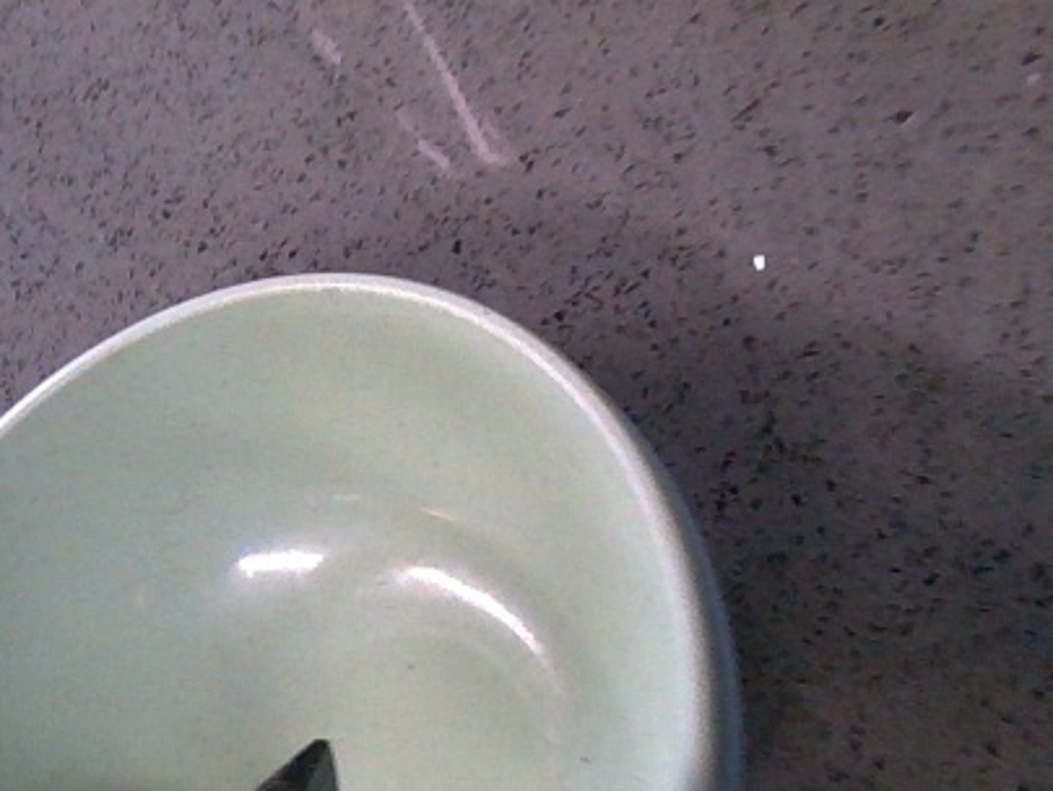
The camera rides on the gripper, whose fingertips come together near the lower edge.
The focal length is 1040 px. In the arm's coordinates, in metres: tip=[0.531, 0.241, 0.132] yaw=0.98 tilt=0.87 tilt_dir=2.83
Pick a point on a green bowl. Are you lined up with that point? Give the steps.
Green bowl: at (326, 506)
Spot straight below the gripper: (713, 782)
Gap right in the image ≈ -0.080 m
Gap up in the image ≈ 0.052 m
Image right, in the arm's axes = (cos(yaw), sin(yaw)) = (cos(0.98), sin(0.98)) = (0.557, 0.830)
Image up, in the arm's axes = (-sin(yaw), cos(yaw)) = (-0.830, 0.557)
Move = gap right × image right + gap up × image up = -0.080 × (0.557, 0.830) + 0.052 × (-0.830, 0.557) = (-0.088, -0.037) m
Goal = tip + move = (0.531, 0.241) + (-0.088, -0.037) = (0.443, 0.204) m
Length of the move = √((-0.088)² + (-0.037)²) = 0.095 m
Lined up (within 0.02 m)? 0.095 ≥ 0.02, so no
